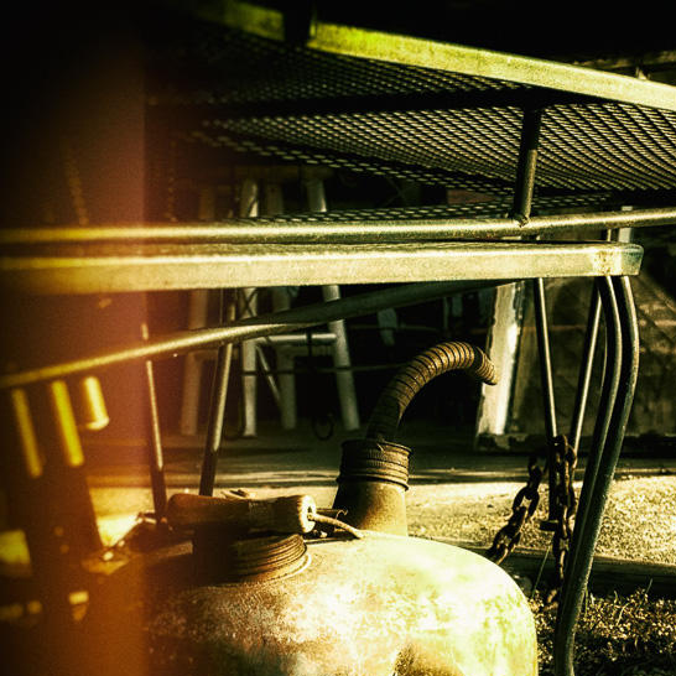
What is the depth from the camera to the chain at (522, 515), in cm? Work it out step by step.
Opposite edges: (563, 436), (501, 564)
Actual size parallel to the image plane ~ 17.5 cm
Apparent size = sqrt((563 - 501)**2 + (564 - 436)**2) = 142 px
Focal length ~ 2140 px
Distance from the camera = focal length * actual size / apparent size = 2140 * 17.5 / 142 = 263.7 cm
